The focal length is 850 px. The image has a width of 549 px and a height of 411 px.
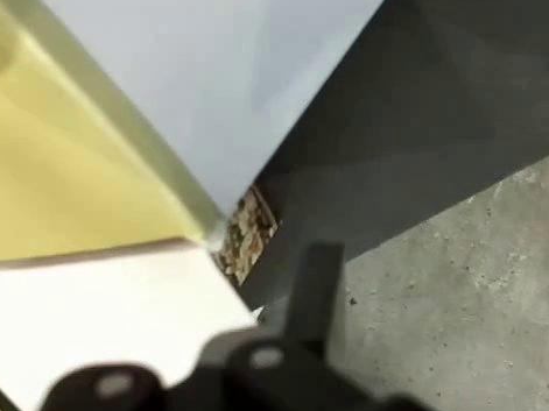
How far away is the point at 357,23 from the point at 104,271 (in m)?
0.09

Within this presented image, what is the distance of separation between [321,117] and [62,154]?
224 mm

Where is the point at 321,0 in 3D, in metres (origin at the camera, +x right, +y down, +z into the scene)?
(0.011, -0.049, 0.205)

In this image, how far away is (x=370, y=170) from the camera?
39.7cm

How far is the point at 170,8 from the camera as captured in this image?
0.17 m

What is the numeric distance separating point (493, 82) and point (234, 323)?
0.17 metres

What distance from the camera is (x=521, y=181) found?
1.03m

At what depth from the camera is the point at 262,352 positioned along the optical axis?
11.8cm

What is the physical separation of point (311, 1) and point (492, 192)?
0.83 m

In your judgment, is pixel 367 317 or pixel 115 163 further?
pixel 367 317

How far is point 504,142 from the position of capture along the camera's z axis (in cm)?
33.9

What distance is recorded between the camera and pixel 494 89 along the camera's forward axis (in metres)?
0.32

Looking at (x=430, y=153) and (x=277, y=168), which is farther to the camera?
(x=277, y=168)

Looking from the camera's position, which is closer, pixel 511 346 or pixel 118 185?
pixel 118 185

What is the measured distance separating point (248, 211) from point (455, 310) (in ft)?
1.69

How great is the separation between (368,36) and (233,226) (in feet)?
0.45

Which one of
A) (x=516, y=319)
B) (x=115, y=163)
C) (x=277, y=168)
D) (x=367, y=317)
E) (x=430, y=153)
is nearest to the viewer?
(x=115, y=163)

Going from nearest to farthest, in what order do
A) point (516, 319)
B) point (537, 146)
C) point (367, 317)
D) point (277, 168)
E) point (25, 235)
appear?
point (25, 235) → point (537, 146) → point (277, 168) → point (367, 317) → point (516, 319)

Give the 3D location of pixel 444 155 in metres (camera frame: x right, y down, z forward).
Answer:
(0.073, -0.022, 0.363)

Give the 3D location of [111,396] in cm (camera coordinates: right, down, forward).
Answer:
(-1.9, 2.3, 11.0)

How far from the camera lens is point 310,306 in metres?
0.13

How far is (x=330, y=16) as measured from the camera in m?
0.21

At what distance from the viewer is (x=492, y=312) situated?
36.22 inches
